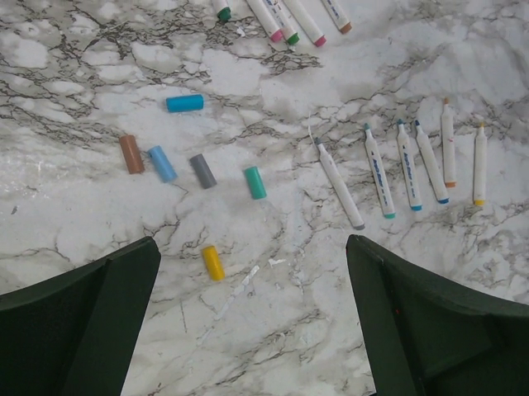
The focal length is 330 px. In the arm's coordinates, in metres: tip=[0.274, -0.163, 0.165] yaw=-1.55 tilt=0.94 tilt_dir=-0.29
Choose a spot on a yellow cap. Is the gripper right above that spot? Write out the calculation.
Yellow cap: pixel (213, 264)
Where the gripper would land: (190, 223)
Offset right in the image ≈ 0.019 m
Offset up in the image ≈ -0.037 m
Image right, in the arm's axes = (cos(yaw), sin(yaw)) = (cos(-1.55), sin(-1.55)) = (0.021, -1.000)
Image up, in the arm's axes = (-sin(yaw), cos(yaw)) = (1.000, 0.021)
Move = offset right × image right + offset up × image up = 0.019 × (0.021, -1.000) + (-0.037) × (1.000, 0.021) = (-0.037, -0.020) m
Target = tip + move = (0.274, -0.163) + (-0.037, -0.020) = (0.237, -0.183) m
Length of the move = √((-0.037)² + (-0.020)²) = 0.042 m
Lined up (within 0.02 m)? 0.042 ≥ 0.02, so no
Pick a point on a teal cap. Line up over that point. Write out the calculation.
Teal cap: pixel (252, 175)
Where the gripper would land: (190, 223)
Offset right in the image ≈ 0.056 m
Offset up in the image ≈ 0.044 m
Image right, in the arm's axes = (cos(yaw), sin(yaw)) = (cos(-1.55), sin(-1.55)) = (0.021, -1.000)
Image up, in the arm's axes = (-sin(yaw), cos(yaw)) = (1.000, 0.021)
Move = offset right × image right + offset up × image up = 0.056 × (0.021, -1.000) + 0.044 × (1.000, 0.021) = (0.045, -0.055) m
Target = tip + move = (0.274, -0.163) + (0.045, -0.055) = (0.319, -0.218) m
Length of the move = √(0.045² + (-0.055)²) = 0.071 m
Already lined up (within 0.02 m)? 0.071 ≥ 0.02, so no
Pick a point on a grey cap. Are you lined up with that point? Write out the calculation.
Grey cap: pixel (199, 164)
Where the gripper would land: (190, 223)
Offset right in the image ≈ 0.006 m
Offset up in the image ≈ 0.052 m
Image right, in the arm's axes = (cos(yaw), sin(yaw)) = (cos(-1.55), sin(-1.55)) = (0.021, -1.000)
Image up, in the arm's axes = (-sin(yaw), cos(yaw)) = (1.000, 0.021)
Move = offset right × image right + offset up × image up = 0.006 × (0.021, -1.000) + 0.052 × (1.000, 0.021) = (0.052, -0.005) m
Target = tip + move = (0.274, -0.163) + (0.052, -0.005) = (0.326, -0.168) m
Length of the move = √(0.052² + (-0.005)²) = 0.052 m
Lined up (within 0.02 m)? 0.052 ≥ 0.02, so no
